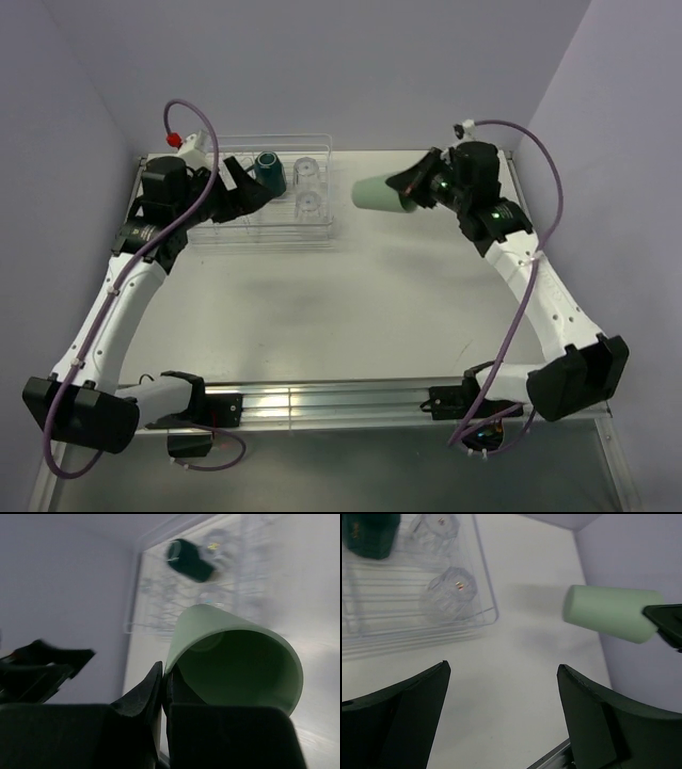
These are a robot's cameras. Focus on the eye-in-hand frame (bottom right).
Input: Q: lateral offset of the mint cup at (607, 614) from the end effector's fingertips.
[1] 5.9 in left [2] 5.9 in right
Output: 2
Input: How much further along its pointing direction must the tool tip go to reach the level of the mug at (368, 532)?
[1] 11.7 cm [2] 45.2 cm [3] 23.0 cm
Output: 3
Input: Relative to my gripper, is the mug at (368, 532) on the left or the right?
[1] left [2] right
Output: 1
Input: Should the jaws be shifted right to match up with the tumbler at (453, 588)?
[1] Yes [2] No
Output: 2
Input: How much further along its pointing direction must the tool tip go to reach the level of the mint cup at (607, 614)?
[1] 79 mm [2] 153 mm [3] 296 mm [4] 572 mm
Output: 2
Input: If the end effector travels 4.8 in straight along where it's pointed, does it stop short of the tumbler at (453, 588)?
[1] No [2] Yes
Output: 2
